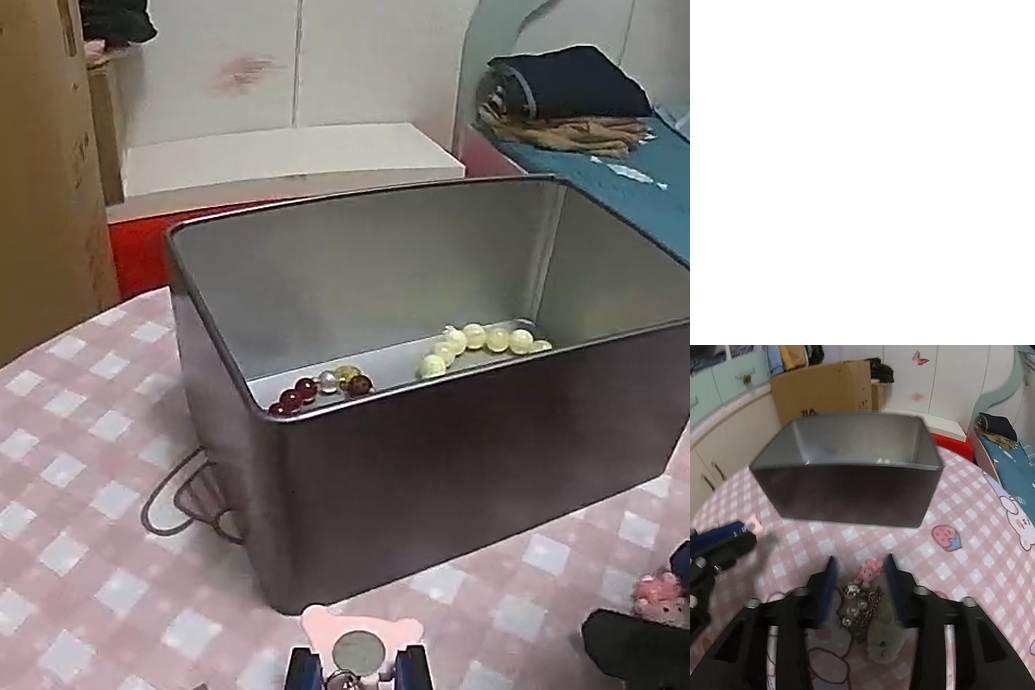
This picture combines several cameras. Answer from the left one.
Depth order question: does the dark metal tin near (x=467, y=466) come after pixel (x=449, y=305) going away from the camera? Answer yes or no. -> No
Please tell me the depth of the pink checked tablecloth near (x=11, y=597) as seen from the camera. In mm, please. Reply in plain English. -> Approximately 164 mm.
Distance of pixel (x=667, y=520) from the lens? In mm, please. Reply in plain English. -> Approximately 194 mm.
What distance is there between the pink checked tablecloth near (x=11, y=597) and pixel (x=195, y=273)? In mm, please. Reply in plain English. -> Around 109 mm, point to point.
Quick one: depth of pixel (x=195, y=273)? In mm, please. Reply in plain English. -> Pixel (x=195, y=273) sits about 202 mm away.
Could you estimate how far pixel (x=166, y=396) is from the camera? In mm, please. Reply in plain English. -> I'd say 234 mm.
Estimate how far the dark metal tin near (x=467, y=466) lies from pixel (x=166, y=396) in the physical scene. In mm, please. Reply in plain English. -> 121 mm or so.
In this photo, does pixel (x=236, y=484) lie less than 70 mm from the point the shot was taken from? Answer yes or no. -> No
